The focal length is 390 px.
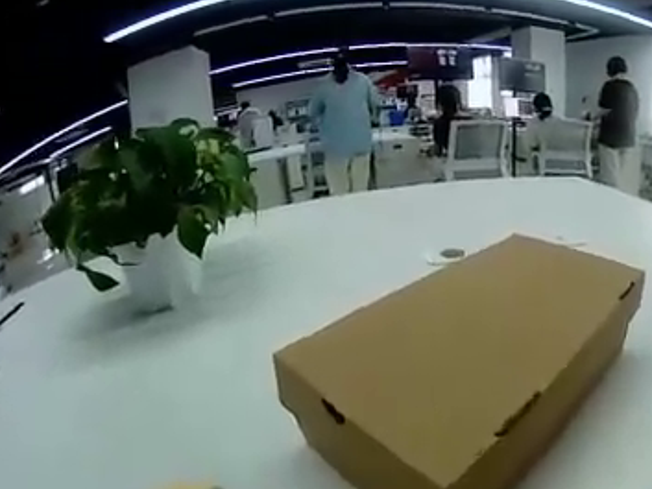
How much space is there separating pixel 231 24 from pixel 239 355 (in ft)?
18.181

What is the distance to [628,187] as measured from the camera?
289.8cm

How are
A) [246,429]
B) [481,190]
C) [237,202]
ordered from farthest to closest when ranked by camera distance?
[481,190], [237,202], [246,429]

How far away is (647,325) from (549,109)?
319.3cm

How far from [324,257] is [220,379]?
0.332 meters

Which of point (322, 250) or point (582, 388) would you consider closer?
point (582, 388)

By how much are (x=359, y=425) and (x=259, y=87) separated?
23.213 ft

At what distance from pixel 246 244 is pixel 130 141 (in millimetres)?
404

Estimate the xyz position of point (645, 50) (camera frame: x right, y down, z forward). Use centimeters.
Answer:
(390.3, -297.0, 349.0)

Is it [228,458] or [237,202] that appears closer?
[228,458]

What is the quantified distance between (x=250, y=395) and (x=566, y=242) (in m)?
0.569

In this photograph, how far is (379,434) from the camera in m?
0.174

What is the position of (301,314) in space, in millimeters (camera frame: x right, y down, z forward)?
(-32, 90, 504)

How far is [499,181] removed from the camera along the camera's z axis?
109.4 cm

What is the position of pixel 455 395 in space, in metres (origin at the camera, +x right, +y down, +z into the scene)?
(0.067, 0.080, 0.187)

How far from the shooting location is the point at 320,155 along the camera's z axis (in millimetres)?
3153

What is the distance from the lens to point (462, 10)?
4.621m

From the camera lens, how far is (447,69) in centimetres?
303.9

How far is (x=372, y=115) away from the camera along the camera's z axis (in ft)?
9.270

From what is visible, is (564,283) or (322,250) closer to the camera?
(564,283)

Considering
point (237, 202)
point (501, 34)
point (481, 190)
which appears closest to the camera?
point (237, 202)

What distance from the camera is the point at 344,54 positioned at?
8.868 feet

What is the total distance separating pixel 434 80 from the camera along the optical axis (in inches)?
120.52
